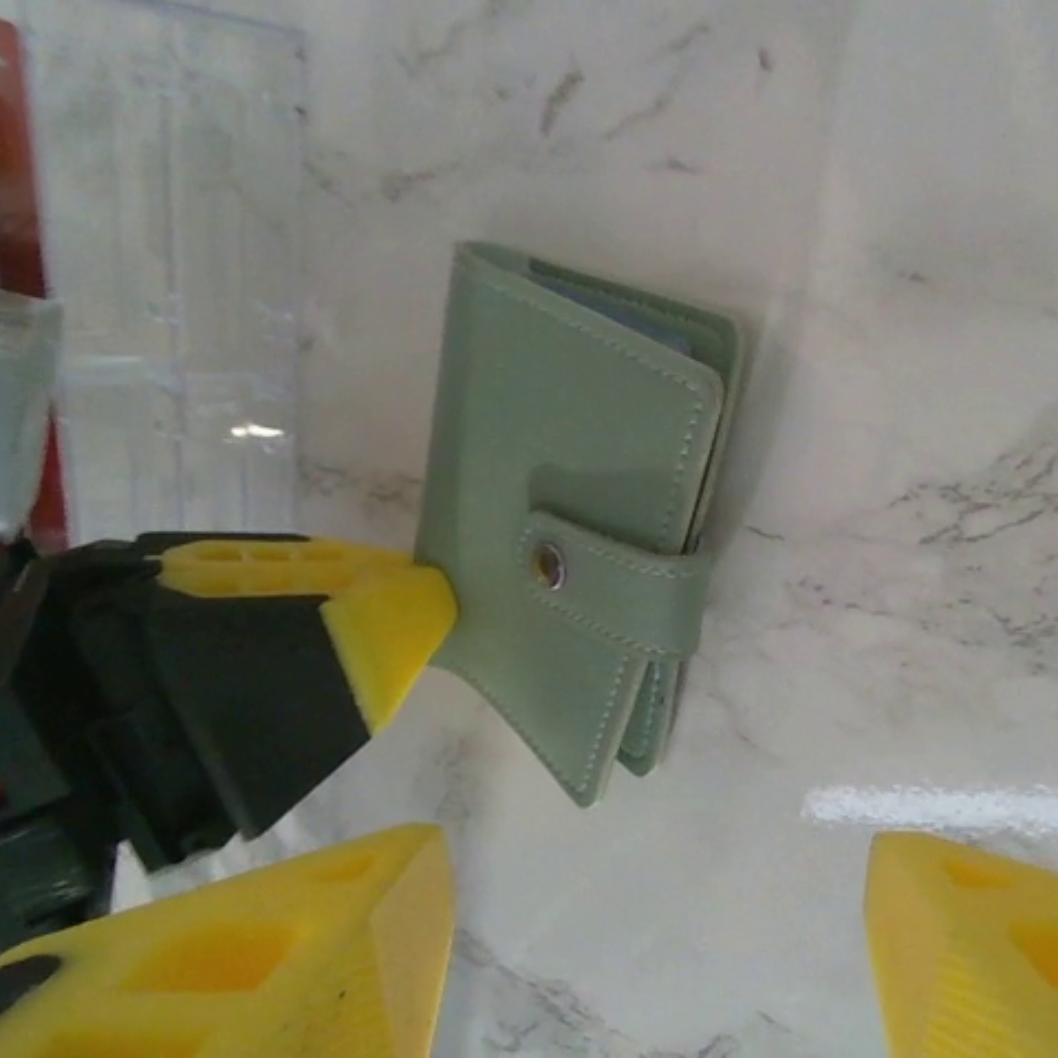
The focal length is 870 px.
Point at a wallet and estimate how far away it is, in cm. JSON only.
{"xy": [589, 391], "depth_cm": 16.8}
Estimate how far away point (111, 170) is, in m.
0.307
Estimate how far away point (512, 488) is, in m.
0.189
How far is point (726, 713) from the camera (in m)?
0.183
